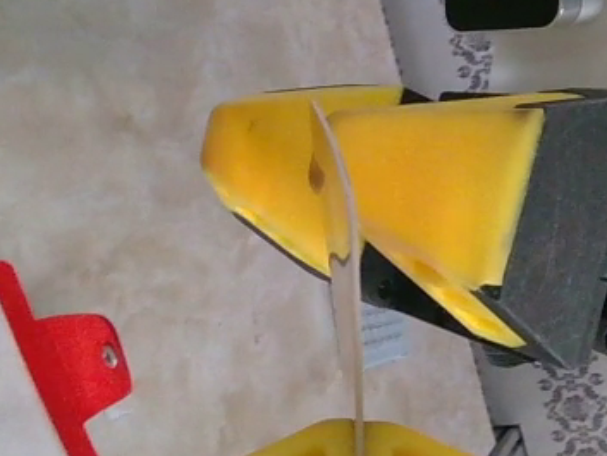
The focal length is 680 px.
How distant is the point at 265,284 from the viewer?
0.445 meters

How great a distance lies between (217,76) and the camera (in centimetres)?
45.0

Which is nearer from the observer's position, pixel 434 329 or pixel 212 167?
pixel 212 167

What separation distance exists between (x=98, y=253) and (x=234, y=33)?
20.4cm

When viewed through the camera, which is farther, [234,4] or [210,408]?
[234,4]

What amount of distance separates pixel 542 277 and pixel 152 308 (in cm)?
27.3

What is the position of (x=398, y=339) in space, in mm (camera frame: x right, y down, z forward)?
(76, 90, 544)

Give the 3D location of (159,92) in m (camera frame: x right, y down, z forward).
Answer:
(-0.084, -0.080, 0.403)

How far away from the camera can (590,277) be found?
0.136m

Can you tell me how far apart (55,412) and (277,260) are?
0.198 metres

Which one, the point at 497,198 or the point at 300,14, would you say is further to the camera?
the point at 300,14

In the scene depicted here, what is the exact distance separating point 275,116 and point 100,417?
227mm

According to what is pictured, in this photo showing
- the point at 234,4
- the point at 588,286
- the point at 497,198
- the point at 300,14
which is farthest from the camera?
the point at 300,14

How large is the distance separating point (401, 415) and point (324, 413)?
109 millimetres

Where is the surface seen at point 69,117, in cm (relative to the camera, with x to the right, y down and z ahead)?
(-11.7, -5.5, 34.7)

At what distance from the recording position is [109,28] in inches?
14.99

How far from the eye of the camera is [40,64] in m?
0.339

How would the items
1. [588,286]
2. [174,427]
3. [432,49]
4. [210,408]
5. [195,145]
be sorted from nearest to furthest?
1. [588,286]
2. [174,427]
3. [210,408]
4. [195,145]
5. [432,49]

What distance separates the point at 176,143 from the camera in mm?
405

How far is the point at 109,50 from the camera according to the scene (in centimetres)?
37.8

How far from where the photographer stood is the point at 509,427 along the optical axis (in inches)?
29.74

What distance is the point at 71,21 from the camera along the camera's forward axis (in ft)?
1.181

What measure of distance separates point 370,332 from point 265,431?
12.7 centimetres
